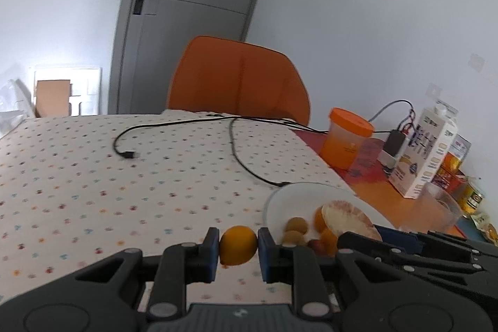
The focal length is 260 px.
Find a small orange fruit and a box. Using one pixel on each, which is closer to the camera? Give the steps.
Small orange fruit: pixel (238, 242), depth ~ 13.3 cm
Box: pixel (418, 165), depth ~ 46.3 cm
Compare the depths: 13.3 < 46.3
Answer: small orange fruit
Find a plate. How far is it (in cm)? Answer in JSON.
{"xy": [302, 198], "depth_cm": 33.8}
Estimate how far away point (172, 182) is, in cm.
34.0
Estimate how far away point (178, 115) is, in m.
0.54
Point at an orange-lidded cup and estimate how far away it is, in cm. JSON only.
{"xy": [348, 131], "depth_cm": 48.0}
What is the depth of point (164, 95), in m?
1.66
